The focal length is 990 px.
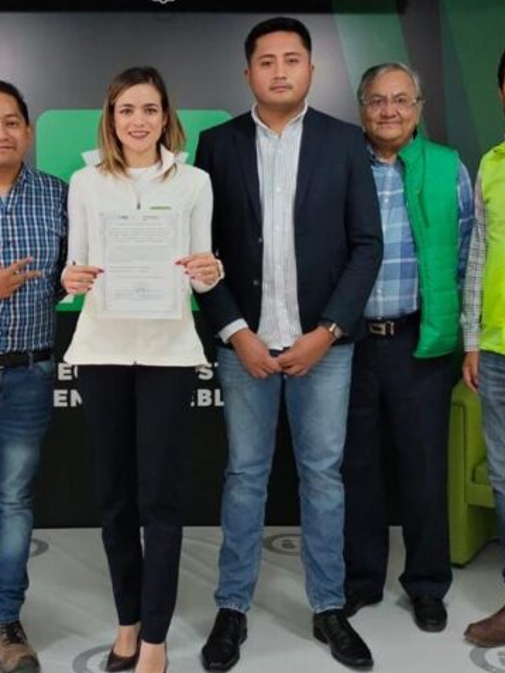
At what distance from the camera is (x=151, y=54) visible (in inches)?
158

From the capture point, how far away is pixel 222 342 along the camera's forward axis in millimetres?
2696

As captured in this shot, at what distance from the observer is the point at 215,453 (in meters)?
4.16

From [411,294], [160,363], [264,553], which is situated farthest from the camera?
[264,553]

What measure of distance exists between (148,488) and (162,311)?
0.46 meters

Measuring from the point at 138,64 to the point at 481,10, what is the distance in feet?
4.75

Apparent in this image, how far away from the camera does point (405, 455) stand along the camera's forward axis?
307cm

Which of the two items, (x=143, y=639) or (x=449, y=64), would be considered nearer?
(x=143, y=639)

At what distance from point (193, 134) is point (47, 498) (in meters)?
1.62

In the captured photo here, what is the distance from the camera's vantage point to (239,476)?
277cm

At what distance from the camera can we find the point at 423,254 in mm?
2951

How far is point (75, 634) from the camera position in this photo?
2974 mm

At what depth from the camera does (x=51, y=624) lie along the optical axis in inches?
120

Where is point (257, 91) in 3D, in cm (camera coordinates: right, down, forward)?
(1, -67, 266)

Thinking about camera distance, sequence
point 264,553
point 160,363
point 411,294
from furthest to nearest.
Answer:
point 264,553 > point 411,294 > point 160,363

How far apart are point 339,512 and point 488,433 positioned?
1.67 ft

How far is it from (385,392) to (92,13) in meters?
2.06

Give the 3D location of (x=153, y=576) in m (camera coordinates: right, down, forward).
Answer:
(-0.26, 0.61, 2.56)

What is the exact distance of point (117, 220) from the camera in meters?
2.41

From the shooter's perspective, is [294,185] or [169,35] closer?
[294,185]

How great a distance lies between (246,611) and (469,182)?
1.44 metres

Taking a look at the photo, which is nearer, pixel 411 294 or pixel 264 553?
pixel 411 294

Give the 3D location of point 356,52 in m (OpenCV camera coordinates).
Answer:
(0.43, -1.18, 4.07)
